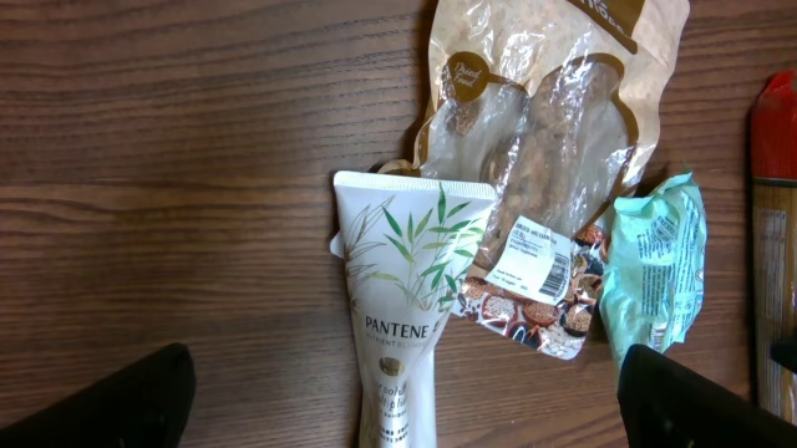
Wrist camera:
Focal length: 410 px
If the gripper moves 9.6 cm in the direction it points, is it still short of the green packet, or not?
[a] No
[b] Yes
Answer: b
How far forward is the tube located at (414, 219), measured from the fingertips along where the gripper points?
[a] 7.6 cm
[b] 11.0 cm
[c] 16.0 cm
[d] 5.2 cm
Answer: b
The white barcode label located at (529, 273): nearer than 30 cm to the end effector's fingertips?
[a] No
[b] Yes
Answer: b
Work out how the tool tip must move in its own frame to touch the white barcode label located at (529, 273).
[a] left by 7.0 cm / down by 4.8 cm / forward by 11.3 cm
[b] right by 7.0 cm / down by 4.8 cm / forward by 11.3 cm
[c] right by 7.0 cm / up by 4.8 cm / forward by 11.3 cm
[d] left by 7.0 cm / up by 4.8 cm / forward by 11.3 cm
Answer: b
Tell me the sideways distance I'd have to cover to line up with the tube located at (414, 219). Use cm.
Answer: Right by 0.7 cm
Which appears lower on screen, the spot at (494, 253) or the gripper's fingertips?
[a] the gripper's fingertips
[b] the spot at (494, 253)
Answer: a
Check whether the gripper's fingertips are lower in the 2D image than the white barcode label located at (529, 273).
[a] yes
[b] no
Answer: a
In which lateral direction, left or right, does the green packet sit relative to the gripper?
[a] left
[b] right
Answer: b
